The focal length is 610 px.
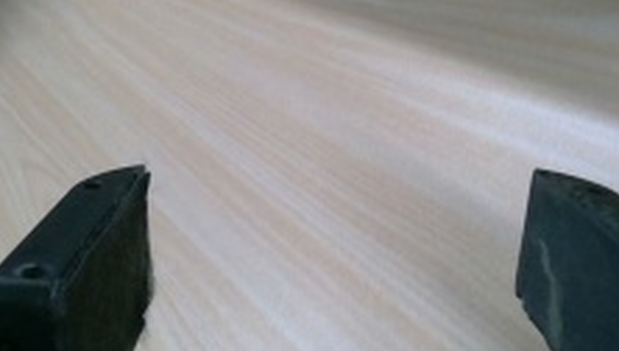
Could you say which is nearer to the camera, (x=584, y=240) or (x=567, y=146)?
(x=584, y=240)

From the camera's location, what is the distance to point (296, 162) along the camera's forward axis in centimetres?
21.0

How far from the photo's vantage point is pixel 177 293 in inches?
8.52

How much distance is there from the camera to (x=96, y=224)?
0.080 meters

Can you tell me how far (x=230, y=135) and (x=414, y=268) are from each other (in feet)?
0.321

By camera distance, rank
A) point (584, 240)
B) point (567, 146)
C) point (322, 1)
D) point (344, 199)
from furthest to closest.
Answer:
1. point (322, 1)
2. point (344, 199)
3. point (567, 146)
4. point (584, 240)

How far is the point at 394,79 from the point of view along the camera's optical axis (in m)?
0.200

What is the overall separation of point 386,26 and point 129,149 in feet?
0.421

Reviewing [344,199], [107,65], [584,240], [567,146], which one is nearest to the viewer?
[584,240]

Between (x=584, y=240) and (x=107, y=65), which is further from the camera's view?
(x=107, y=65)

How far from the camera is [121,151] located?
27.2 cm

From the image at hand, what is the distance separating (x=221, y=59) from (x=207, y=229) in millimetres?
79

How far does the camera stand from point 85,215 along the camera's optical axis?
3.21 inches

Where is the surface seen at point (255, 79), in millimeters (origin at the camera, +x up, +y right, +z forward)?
(38, -22, 240)

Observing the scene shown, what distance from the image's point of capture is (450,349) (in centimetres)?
15.6

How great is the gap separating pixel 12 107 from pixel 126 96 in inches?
4.53

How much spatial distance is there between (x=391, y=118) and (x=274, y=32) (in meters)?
0.076

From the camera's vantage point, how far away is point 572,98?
164 millimetres

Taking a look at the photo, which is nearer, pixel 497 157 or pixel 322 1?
pixel 497 157

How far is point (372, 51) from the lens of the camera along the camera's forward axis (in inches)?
8.31

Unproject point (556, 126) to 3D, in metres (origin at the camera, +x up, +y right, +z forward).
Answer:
(0.013, 0.065, 0.164)

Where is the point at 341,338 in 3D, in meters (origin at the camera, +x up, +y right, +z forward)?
(-0.046, 0.009, 0.174)

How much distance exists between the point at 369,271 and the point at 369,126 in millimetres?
49
